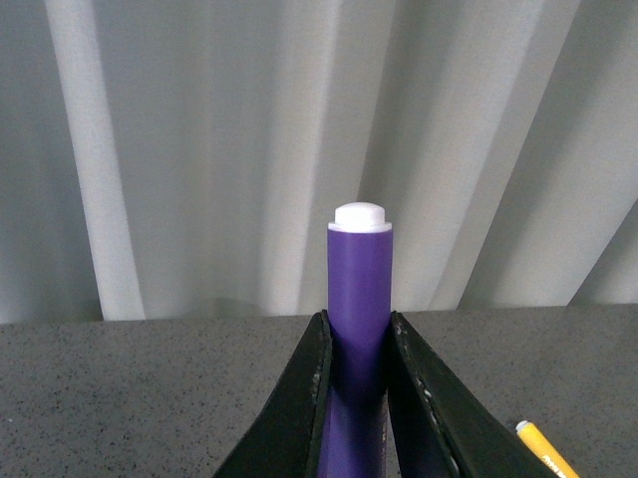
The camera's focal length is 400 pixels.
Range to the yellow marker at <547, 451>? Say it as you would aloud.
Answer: Three hundred twenty-three millimetres
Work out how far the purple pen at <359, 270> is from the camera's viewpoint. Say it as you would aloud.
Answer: Eighty-six millimetres
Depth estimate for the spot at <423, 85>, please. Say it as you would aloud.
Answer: Three hundred fifty-four millimetres
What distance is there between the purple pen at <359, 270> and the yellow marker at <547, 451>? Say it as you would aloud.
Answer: Three hundred thirty-nine millimetres
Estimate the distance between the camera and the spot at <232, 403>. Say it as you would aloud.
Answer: Three hundred twenty-seven millimetres
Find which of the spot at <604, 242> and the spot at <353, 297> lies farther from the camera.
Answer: The spot at <604, 242>
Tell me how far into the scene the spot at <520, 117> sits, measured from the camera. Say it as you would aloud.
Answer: Three hundred fifty-seven millimetres
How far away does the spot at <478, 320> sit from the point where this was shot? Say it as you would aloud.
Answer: Four hundred eighty-one millimetres
